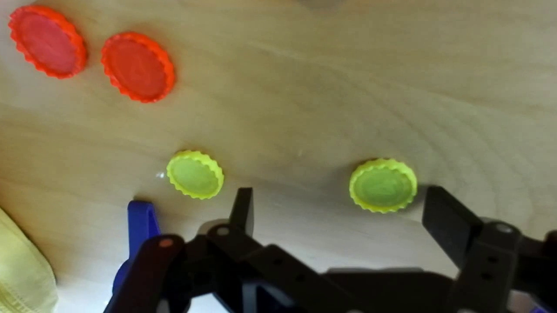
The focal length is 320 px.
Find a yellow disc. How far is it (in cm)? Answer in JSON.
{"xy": [194, 171], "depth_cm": 17.6}
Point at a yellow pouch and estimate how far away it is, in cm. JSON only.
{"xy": [28, 283], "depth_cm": 27.0}
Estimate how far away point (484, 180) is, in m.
0.151
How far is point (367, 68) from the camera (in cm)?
12.9
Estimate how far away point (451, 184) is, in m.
0.156
